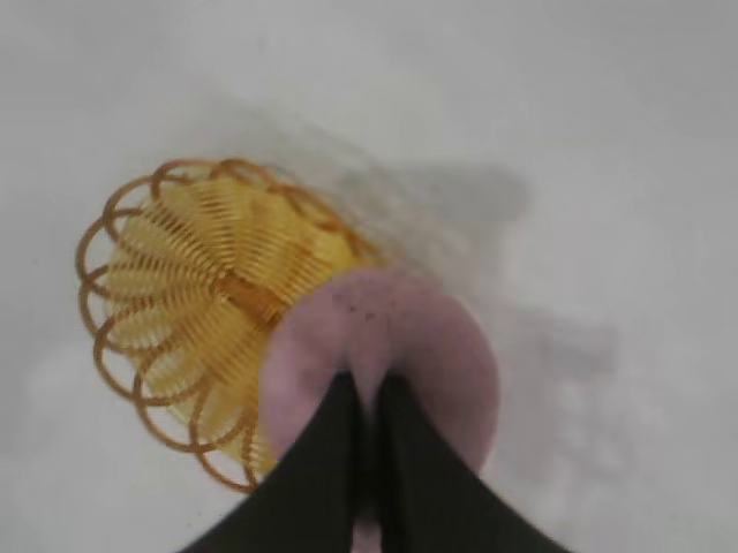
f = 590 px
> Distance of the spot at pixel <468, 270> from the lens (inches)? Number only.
11.1
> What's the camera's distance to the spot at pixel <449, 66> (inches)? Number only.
11.1
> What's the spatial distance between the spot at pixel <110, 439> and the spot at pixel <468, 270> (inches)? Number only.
7.9
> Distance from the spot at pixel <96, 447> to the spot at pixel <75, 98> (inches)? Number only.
7.0
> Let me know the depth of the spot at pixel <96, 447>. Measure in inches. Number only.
12.1
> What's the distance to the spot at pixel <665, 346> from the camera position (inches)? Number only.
10.7
